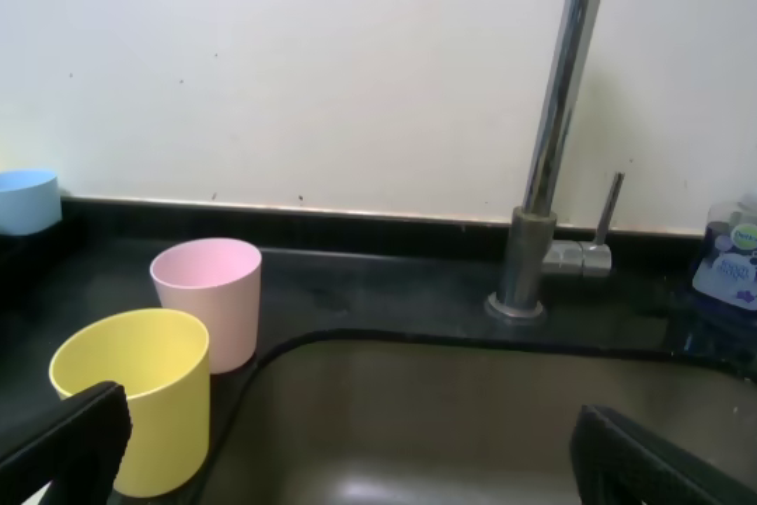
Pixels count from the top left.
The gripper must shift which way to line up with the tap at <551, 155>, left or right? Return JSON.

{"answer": "right"}

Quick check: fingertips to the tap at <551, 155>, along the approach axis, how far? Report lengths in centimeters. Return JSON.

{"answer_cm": 30.2}

